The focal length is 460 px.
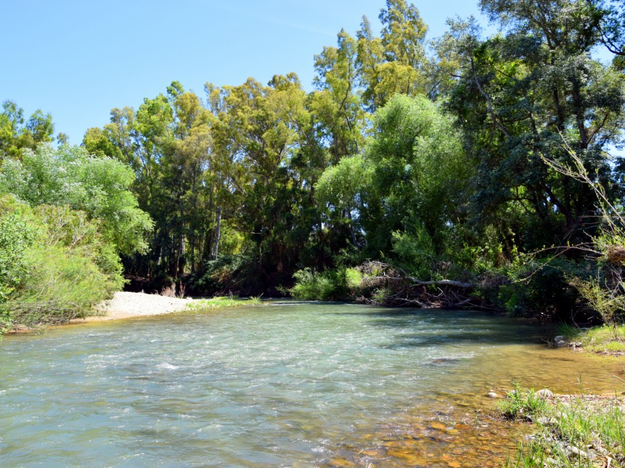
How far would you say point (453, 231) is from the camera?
26.1 meters

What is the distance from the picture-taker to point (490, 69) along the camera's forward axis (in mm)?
22417

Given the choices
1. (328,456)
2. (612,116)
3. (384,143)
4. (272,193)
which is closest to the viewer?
(328,456)

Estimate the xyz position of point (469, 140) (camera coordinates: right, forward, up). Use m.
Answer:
(7.67, 22.45, 4.59)

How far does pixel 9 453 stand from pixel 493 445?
507cm

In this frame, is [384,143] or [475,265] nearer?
[475,265]

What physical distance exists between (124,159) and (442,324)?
43.4 meters

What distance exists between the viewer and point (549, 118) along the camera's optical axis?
2110cm

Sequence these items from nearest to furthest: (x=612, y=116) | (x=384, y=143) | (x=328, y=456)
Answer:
(x=328, y=456) → (x=612, y=116) → (x=384, y=143)

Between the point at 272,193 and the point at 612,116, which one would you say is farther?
the point at 272,193

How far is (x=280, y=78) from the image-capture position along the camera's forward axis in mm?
44256

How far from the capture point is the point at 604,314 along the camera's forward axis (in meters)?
10.5

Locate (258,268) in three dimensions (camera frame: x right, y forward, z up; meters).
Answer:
(-5.07, 43.67, -3.31)

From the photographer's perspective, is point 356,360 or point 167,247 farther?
point 167,247

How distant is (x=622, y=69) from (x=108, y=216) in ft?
95.3

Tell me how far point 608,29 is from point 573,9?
5.67ft

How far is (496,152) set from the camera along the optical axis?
21277 millimetres

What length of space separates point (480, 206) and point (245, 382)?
1561 centimetres

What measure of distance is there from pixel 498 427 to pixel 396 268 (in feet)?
62.5

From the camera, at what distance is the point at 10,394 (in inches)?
277

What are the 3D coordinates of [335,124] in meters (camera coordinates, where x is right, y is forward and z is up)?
(1.86, 37.78, 9.01)

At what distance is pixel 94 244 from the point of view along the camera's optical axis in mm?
22305

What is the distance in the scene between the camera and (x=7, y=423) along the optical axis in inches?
226
